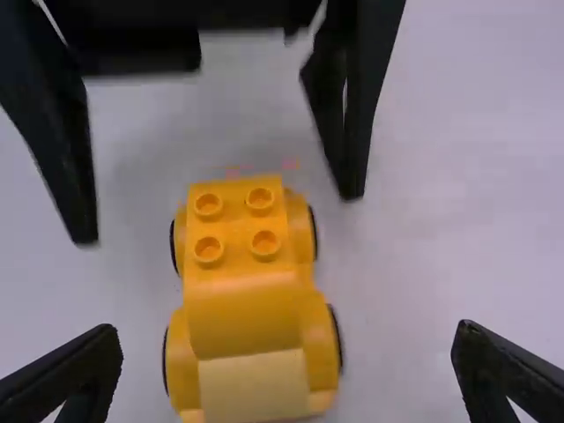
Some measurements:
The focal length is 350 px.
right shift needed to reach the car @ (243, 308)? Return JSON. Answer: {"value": false}
